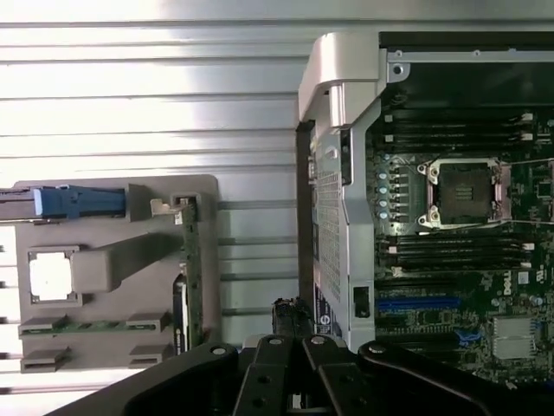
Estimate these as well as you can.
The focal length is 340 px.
The depth of pixel (438, 289) is 14.5 inches.
The depth of pixel (61, 303) is 14.1 inches.
The distance separating pixel (65, 78) and pixel (61, 303) is roughly 9.6 inches.
Compared with pixel (158, 211), pixel (184, 46) is farther from the lens by 4.7 inches.
